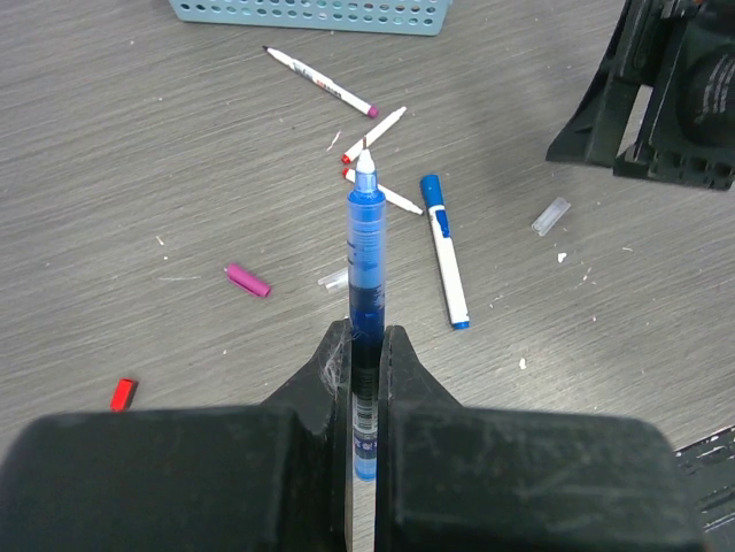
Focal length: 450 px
What's the camera depth reading for point 597,259? ~41.7 centimetres
How far apart, point to point, are point 24,286 and point 585,298? ~50.2 centimetres
I'd like the distance from the camera to point 117,485. ~3.2 centimetres
Along the viewing direction, how far away is point 24,286? ~39.4 centimetres
Where along the depth axis is point 688,313, counting from the camera? ~40.9 centimetres
Camera distance of point 527,224? ~42.2 centimetres
How far from the camera would you say point 338,270 is? ~40.5 centimetres
Taking 20 centimetres as the threshold, is point 585,298 beyond it from the camera? yep
